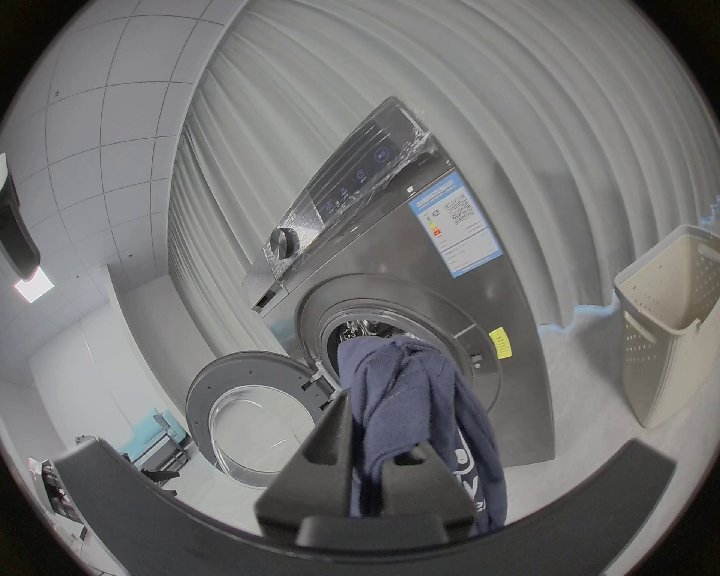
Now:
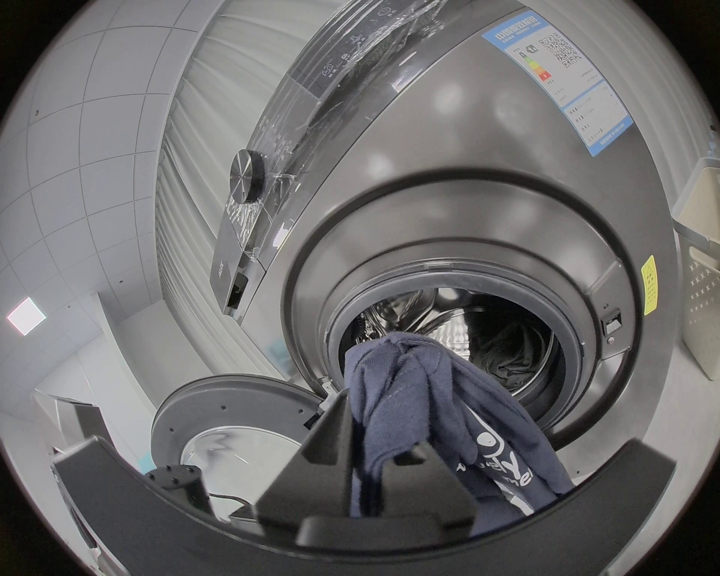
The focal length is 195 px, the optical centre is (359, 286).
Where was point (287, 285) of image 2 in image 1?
[300, 304]
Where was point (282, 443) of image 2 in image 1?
[284, 398]
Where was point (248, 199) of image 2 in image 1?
[283, 258]
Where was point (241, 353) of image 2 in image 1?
[243, 333]
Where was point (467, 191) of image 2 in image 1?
[389, 283]
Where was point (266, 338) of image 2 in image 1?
[280, 328]
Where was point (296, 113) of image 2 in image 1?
[312, 223]
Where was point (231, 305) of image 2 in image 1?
[259, 305]
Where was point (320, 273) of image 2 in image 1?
[320, 301]
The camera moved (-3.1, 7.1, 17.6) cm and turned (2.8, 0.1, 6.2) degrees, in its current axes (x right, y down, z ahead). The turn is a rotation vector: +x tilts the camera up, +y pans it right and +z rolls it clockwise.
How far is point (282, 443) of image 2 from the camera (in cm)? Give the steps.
Same point in image 1: (284, 398)
Lens distortion: too large to triangulate
Estimated depth ≈ 25.5 cm
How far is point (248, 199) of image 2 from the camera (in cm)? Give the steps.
Same point in image 1: (283, 258)
Lens distortion: too large to triangulate
Estimated depth ≈ 17.7 cm
